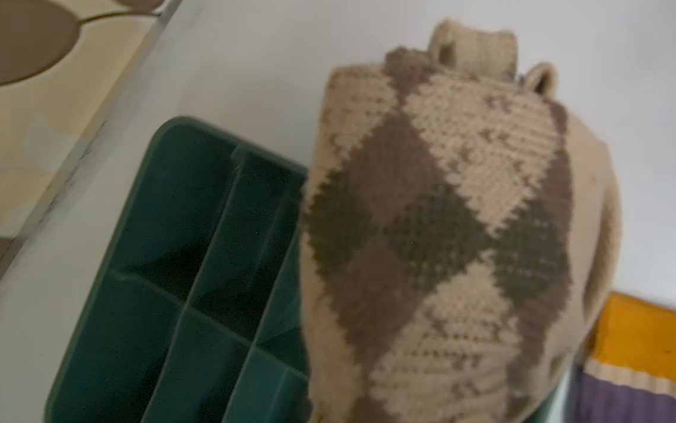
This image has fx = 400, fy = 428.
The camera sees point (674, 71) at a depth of 0.24 meters.
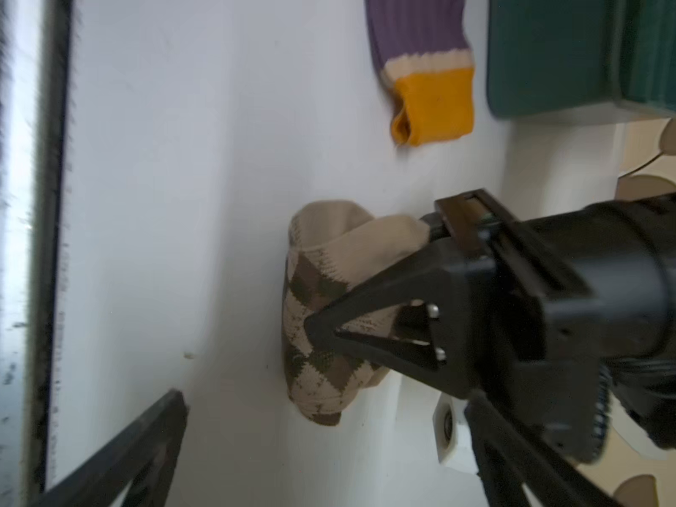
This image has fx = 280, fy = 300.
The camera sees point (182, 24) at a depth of 0.11 meters.
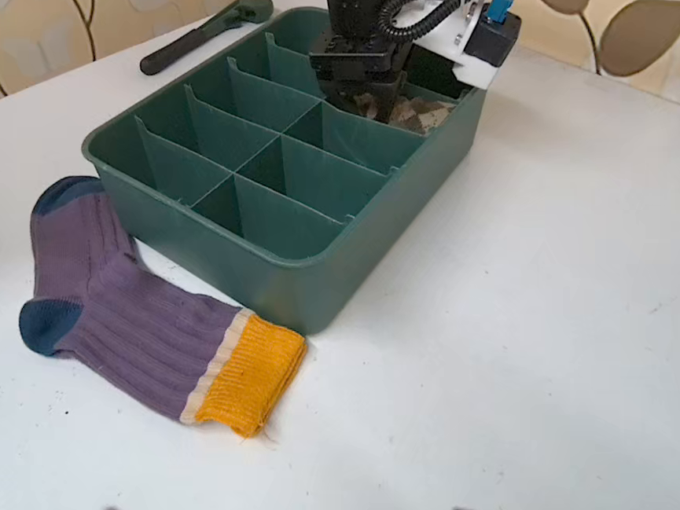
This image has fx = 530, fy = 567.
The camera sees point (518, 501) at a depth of 0.31 meters.
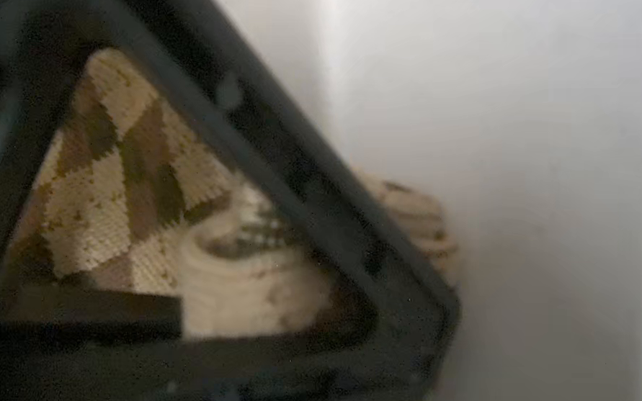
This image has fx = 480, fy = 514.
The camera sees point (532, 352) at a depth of 0.08 meters.
